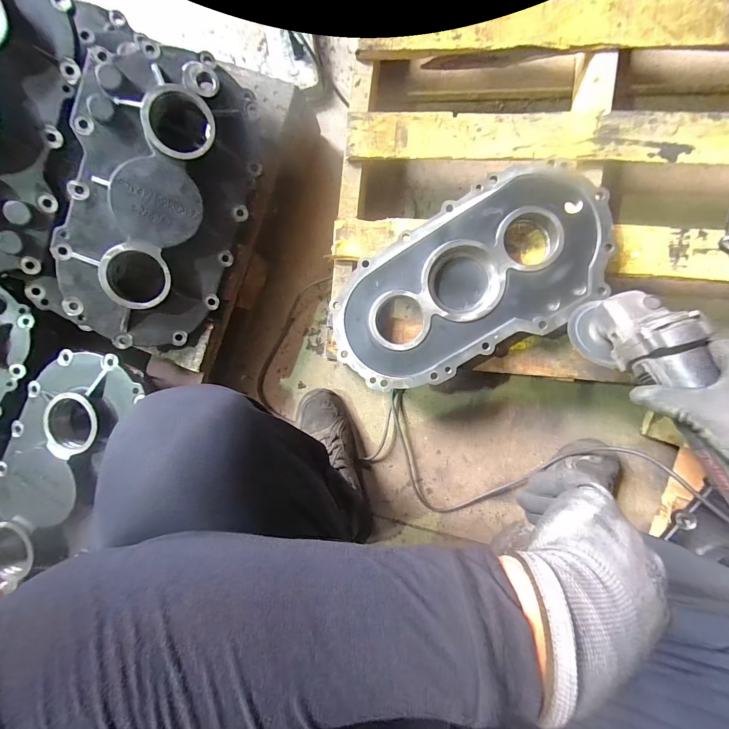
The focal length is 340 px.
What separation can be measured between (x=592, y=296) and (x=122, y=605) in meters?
0.562

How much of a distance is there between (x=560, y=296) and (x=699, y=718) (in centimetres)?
44.0

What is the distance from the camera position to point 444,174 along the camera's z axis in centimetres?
62.7

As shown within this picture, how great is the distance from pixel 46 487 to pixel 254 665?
0.556 metres

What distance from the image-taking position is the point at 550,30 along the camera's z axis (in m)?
0.502

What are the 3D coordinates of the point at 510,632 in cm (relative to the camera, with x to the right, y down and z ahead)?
(6.4, 11.7, 14.9)

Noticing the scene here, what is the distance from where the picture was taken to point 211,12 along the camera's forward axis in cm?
64.1

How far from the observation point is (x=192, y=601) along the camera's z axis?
14.4 cm

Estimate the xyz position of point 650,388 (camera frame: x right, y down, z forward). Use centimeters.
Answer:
(28.6, 2.4, 34.1)

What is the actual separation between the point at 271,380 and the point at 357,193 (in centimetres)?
37.5

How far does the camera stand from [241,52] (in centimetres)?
64.0

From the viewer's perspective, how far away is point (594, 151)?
0.500m

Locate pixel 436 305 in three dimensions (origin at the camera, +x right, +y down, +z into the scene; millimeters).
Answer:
(104, -85, 491)

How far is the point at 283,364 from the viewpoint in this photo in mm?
666

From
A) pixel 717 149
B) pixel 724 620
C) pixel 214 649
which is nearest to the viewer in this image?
pixel 214 649

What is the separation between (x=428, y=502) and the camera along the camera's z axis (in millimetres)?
642

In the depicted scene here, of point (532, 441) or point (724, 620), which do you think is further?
point (532, 441)

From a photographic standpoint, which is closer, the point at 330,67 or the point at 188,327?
the point at 188,327

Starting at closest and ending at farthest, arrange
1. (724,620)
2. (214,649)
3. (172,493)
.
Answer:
(214,649)
(172,493)
(724,620)

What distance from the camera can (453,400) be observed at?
24.97 inches

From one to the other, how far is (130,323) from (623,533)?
0.594 metres

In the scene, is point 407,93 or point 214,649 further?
point 407,93

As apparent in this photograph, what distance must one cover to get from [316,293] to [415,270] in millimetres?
237
